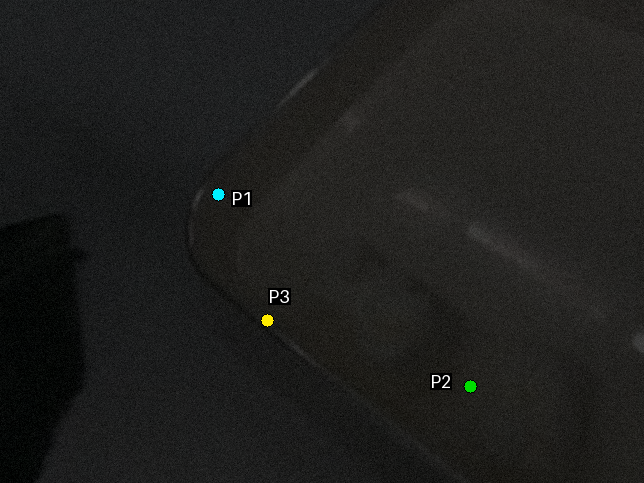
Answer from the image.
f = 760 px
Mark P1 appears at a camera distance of 229 mm.
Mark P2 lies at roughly 187 mm from the camera.
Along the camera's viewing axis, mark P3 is 201 mm out.
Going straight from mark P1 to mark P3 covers 48 mm.
